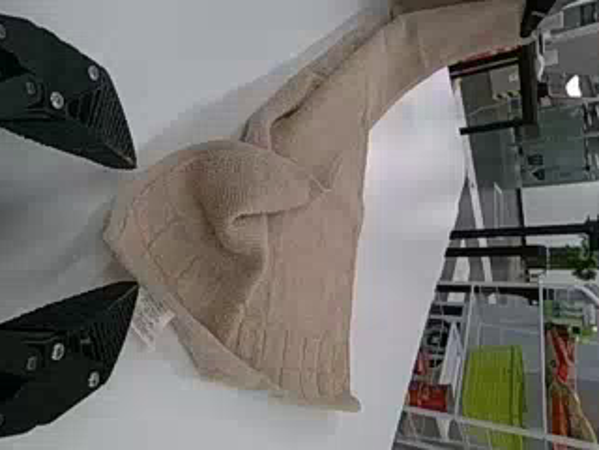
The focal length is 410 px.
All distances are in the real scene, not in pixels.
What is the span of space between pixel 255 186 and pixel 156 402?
0.458 ft

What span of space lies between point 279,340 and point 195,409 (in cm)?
9.1

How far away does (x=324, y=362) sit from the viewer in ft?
1.264

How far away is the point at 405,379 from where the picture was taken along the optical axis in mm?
585

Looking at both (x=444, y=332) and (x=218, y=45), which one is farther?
(x=444, y=332)

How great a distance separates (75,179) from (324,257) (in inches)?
9.97

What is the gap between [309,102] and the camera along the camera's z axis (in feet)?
1.151

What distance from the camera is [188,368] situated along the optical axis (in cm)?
25.0

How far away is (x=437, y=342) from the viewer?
2.509 metres

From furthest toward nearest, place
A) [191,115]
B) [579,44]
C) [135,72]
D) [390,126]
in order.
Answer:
[579,44], [390,126], [191,115], [135,72]

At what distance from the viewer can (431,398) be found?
5.456ft

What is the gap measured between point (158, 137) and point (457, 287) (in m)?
2.125

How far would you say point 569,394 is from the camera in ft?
4.632

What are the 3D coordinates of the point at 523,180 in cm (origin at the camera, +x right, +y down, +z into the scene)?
(572.6, -113.2, 1063.3)

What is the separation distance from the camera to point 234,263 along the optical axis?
265 mm

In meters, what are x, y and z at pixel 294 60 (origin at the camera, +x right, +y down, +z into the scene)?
(-0.005, -0.152, 0.374)

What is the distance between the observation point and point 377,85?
503 mm

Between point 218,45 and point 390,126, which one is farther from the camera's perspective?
point 390,126

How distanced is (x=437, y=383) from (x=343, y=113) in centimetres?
161.5

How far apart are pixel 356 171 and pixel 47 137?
0.349m

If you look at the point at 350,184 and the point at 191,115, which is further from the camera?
the point at 350,184

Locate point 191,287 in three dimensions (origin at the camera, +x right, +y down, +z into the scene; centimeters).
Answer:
(-6.7, 3.9, 24.8)

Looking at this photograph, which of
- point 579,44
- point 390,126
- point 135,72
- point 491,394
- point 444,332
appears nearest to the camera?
point 135,72
